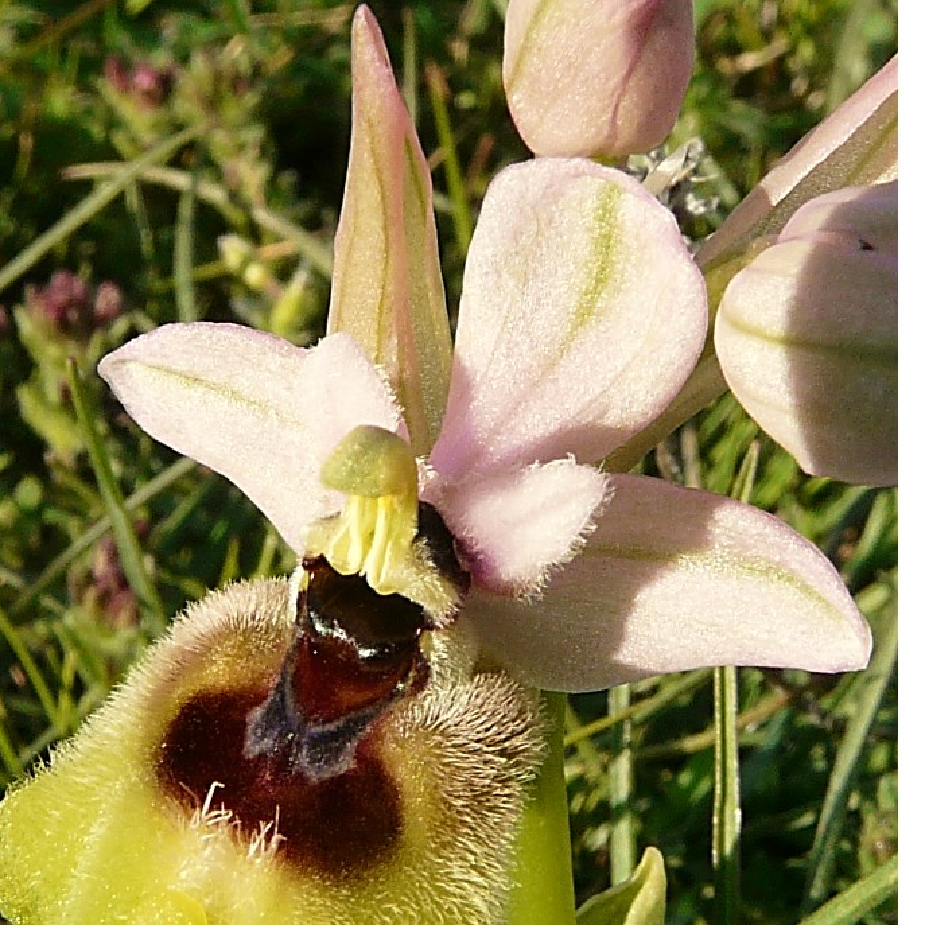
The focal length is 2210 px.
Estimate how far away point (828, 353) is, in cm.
5.8
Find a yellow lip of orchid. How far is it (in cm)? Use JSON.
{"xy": [282, 870], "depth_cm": 6.2}
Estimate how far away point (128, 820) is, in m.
0.064
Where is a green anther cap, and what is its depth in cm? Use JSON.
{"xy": [372, 465], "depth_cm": 5.9}
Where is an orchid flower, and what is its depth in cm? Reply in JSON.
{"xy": [392, 630], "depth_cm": 6.3}
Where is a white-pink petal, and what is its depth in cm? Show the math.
Location: (677, 597)
Edge pixels: (467, 609), (843, 589)
Size in pixels = √((843 - 467)² + (609 - 589)²) = 377 px
True size ≈ 1.1 cm
Depth = focal length × true size / size in pixels = 2210 × 1.1 / 377 = 6.4 cm
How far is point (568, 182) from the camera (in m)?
0.059
